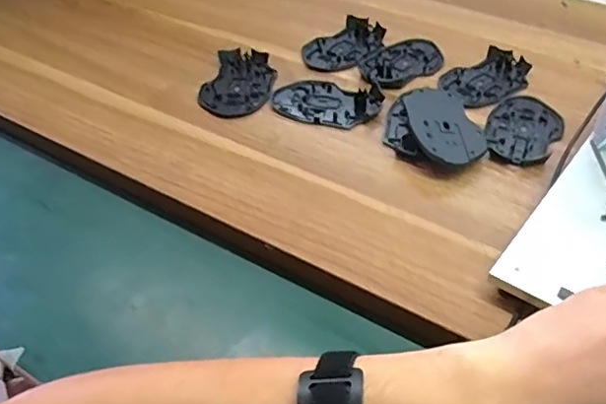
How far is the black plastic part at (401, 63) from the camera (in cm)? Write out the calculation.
Endpoints: (364, 80), (439, 48)
Actual size ≈ 9.4 cm
Size in pixels = √((439 - 364)² + (80 - 48)²) = 82 px
Focal length ≈ 550 px
Distance from the camera = focal length · actual size / size in pixels = 550 · 9.4 / 82 = 63.0 cm
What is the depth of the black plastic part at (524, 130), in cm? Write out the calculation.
Endpoints: (483, 130), (564, 130)
Actual size ≈ 8.2 cm
Size in pixels = 564 - 483 = 81 px
Distance from the camera = focal length · actual size / size in pixels = 550 · 8.2 / 81 = 55.7 cm
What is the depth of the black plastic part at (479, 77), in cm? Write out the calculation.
Endpoints: (437, 85), (531, 65)
Actual size ≈ 10.7 cm
Size in pixels = √((531 - 437)² + (85 - 65)²) = 96 px
Distance from the camera = focal length · actual size / size in pixels = 550 · 10.7 / 96 = 61.3 cm
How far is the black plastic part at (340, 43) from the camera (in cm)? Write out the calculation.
Endpoints: (309, 69), (377, 22)
Actual size ≈ 9.9 cm
Size in pixels = √((377 - 309)² + (69 - 22)²) = 83 px
Distance from the camera = focal length · actual size / size in pixels = 550 · 9.9 / 83 = 65.6 cm
